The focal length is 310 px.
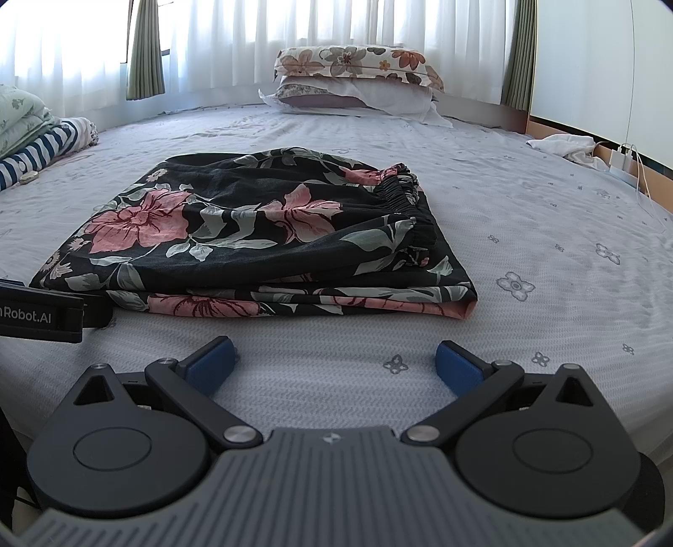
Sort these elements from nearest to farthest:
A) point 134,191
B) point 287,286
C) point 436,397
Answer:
point 436,397 → point 287,286 → point 134,191

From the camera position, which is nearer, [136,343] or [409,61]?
[136,343]

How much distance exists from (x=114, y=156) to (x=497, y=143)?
1115 mm

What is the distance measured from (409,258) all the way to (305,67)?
123.3 centimetres

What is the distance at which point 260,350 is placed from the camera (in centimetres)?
14.5

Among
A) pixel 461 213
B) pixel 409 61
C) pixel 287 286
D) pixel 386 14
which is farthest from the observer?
pixel 386 14

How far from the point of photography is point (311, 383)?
130 mm

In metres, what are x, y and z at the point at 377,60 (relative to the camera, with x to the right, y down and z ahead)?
(0.182, -0.843, 1.082)

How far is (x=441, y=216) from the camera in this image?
1.005 ft

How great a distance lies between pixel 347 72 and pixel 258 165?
1.05 m

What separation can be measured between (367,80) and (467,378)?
1.31 meters

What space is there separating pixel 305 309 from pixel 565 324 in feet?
0.56

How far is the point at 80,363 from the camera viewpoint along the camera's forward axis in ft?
0.39

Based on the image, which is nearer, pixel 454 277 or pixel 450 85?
pixel 454 277

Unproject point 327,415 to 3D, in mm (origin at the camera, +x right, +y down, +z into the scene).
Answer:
(-2, 59, 115)

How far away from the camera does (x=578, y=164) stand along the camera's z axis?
805mm

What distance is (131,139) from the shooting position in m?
0.82

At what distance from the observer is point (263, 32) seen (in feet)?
4.55

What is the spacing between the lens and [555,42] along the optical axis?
0.96 meters

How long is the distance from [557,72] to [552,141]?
0.58 m

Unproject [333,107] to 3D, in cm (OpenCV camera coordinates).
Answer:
(-0.1, -65.5, 118.7)

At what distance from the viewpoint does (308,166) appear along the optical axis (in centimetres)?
31.1
